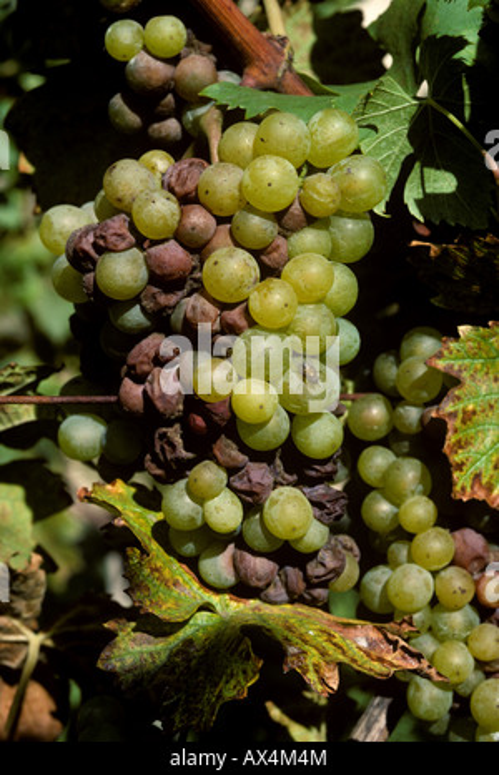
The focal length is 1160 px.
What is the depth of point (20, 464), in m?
0.399
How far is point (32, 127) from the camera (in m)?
0.388
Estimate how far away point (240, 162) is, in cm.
32.1
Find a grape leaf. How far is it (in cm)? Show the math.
Position in the image: (220, 631)
Endpoints: (133, 601), (436, 674)
Apparent span = √((436 - 133)² + (674 - 601)²) = 312 px
Actual span ≈ 8.8 cm
Depth = focal length · actual span / apparent span = 1160 · 8.8 / 312 = 32.7 cm
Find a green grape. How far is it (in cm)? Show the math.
Position in the image: (331, 137)
Endpoints: (320, 167), (343, 110)
Apparent span = √((343 - 320)² + (167 - 110)²) = 61 px
Actual span ≈ 1.7 cm
Depth = focal length · actual span / apparent span = 1160 · 1.7 / 61 = 32.3 cm
